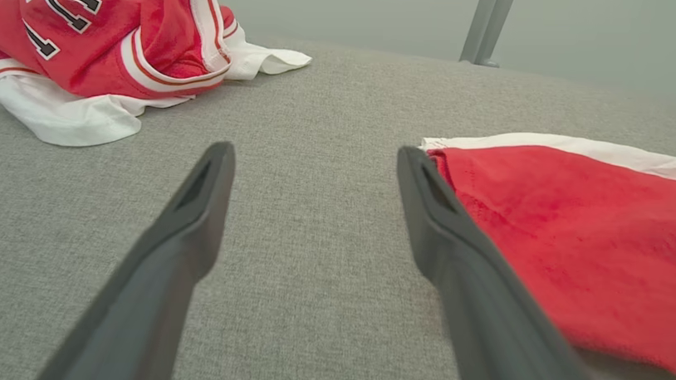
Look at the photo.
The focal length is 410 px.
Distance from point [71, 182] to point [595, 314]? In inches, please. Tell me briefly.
11.4 inches
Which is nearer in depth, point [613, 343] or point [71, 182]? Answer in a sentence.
Point [613, 343] is closer to the camera.
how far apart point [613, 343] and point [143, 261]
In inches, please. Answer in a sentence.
That's roughly 8.1 inches.
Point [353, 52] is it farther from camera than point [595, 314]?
yes
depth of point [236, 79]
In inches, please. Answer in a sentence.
It's about 13.0 inches away.
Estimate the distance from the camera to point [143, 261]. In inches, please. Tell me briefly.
Close to 2.7 inches.
